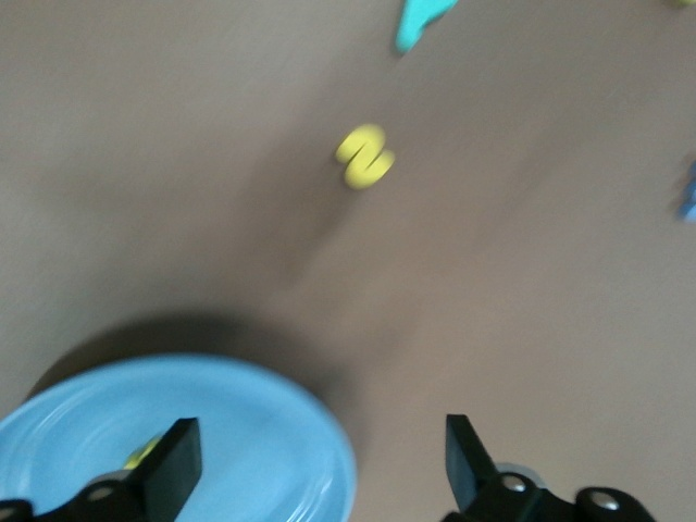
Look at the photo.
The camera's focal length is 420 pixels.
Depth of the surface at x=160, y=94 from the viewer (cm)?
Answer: Approximately 17.6 cm.
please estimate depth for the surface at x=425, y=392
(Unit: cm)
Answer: Approximately 26.7 cm.
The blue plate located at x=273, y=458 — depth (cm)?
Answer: Approximately 24.9 cm.
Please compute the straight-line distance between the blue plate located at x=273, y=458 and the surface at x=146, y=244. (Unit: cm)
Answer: Approximately 14.4 cm.
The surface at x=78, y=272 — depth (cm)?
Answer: Approximately 19.4 cm.
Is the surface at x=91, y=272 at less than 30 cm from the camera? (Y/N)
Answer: Y.
